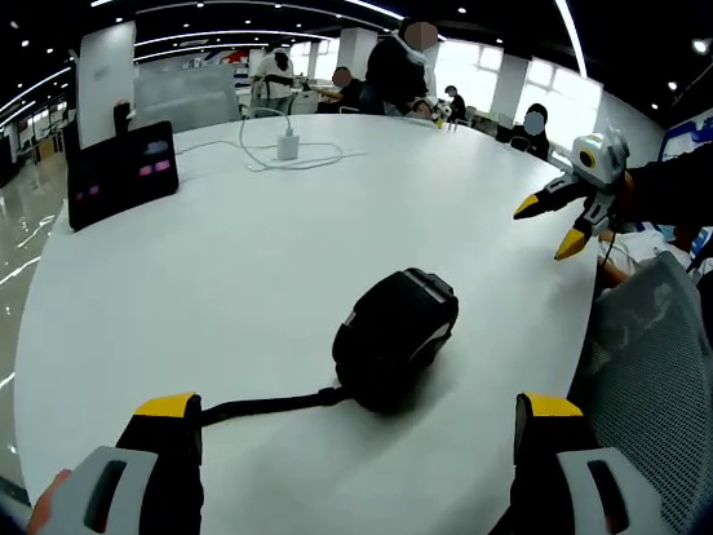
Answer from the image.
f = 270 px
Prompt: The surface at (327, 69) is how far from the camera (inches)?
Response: 197.0in

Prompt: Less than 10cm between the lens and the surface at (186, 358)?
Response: no

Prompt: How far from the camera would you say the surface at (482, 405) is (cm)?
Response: 18.6cm

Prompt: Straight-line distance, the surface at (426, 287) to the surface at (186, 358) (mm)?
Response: 193mm

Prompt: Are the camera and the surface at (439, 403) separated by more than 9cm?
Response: yes

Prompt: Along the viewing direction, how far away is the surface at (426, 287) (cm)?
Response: 15.5cm

